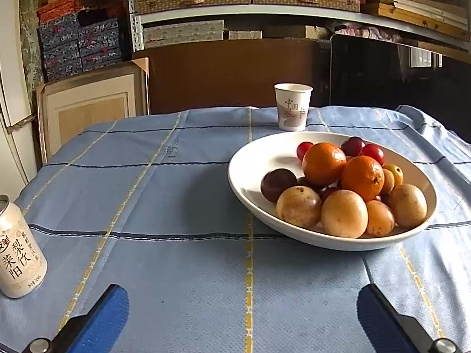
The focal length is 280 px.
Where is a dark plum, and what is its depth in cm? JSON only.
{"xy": [277, 184], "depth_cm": 29.6}
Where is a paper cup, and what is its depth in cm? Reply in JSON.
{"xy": [292, 106], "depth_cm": 49.5}
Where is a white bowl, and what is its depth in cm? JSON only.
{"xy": [246, 178], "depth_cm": 33.9}
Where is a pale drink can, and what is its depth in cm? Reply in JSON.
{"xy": [6, 245], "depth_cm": 18.4}
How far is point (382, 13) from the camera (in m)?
1.00
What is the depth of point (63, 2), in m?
0.99
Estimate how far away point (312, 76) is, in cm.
122.2
